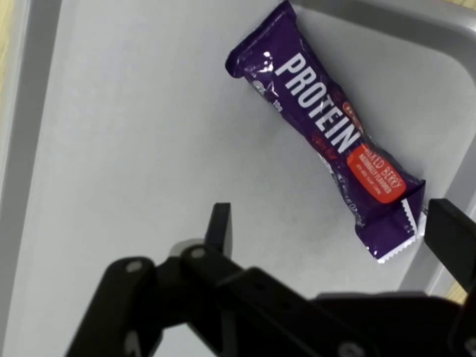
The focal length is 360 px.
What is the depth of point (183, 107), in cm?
23.3
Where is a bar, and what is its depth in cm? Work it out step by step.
Location: (324, 132)
Edges: (253, 30), (410, 242)
Size in the image = √((410 - 253)² + (242 - 30)²) = 264 px
True size ≈ 14.7 cm
Depth = focal length × true size / size in the image = 360 × 14.7 / 264 = 20.0 cm
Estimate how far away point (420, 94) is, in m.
0.206
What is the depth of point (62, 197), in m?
0.264
